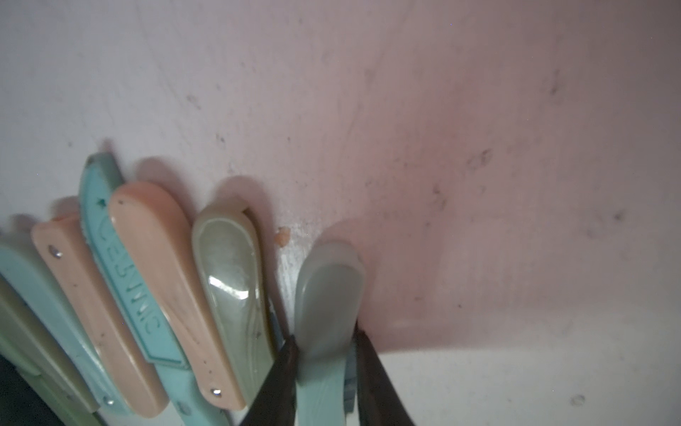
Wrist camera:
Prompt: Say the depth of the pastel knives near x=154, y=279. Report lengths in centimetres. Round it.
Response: 9 cm

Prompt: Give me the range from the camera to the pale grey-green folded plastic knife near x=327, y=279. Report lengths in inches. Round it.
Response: 3 in

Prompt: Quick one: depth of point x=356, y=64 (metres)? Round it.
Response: 0.06 m

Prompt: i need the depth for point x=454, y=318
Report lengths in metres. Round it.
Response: 0.08 m

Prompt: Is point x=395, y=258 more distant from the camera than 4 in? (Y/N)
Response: N

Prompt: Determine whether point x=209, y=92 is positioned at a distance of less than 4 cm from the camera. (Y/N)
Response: N

